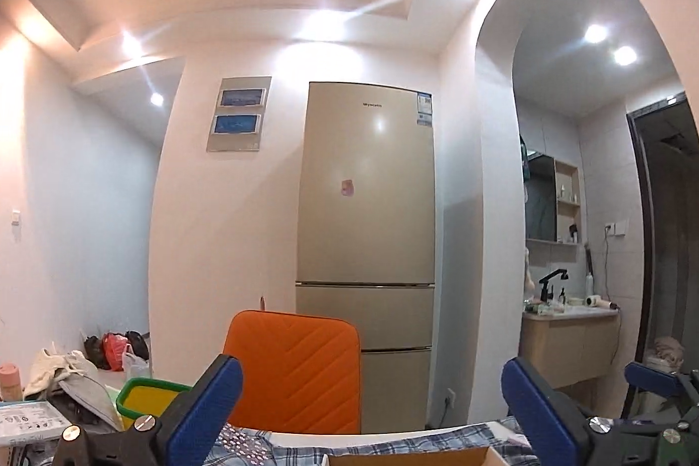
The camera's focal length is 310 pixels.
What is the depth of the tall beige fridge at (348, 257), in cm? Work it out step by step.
Physical size ≈ 51.4 cm
Edge pixels: (297, 256), (434, 259)
Size in pixels = √((434 − 297)² + (259 − 256)²) = 137 px
Distance = focal length × physical size / size in pixels = 310 × 51.4 / 137 = 116.3 cm
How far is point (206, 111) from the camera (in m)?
1.495
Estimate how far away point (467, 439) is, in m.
0.473
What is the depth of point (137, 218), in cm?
268.2
